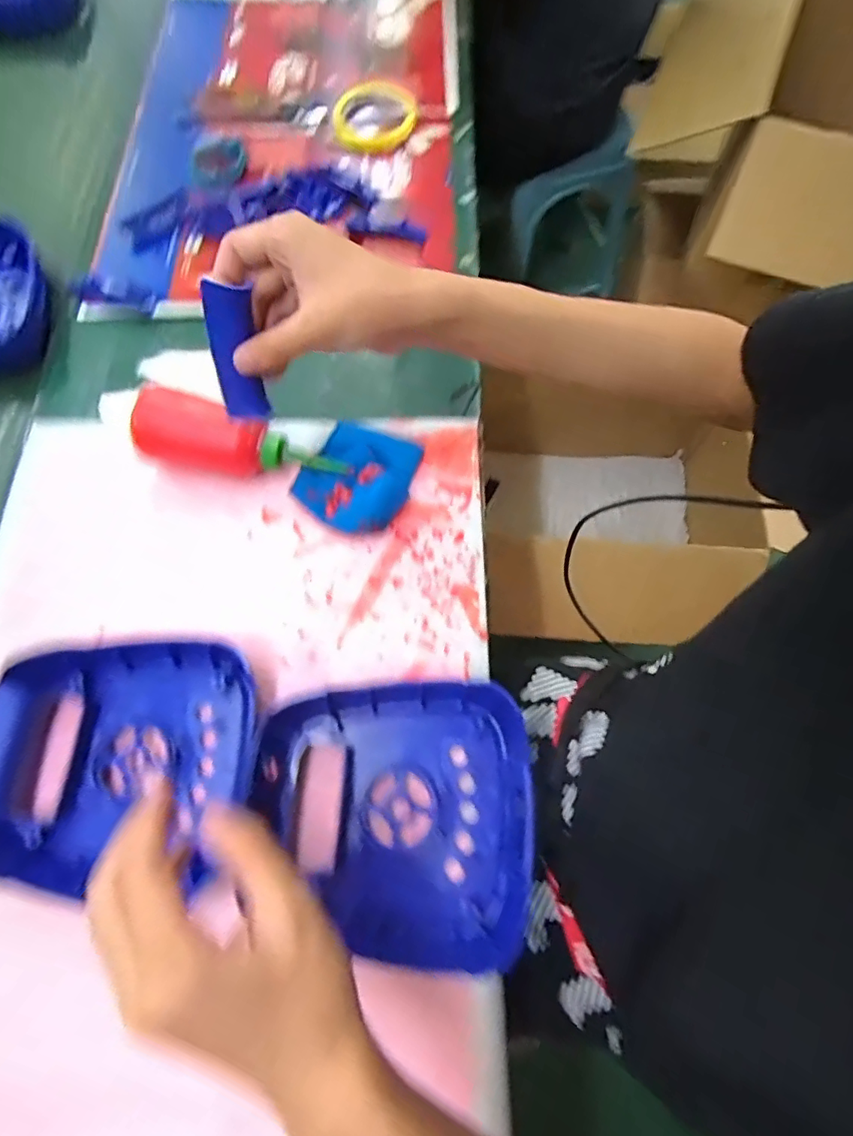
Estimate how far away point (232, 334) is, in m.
0.33
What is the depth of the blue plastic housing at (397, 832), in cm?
35.2
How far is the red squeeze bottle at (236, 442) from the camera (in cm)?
44.1
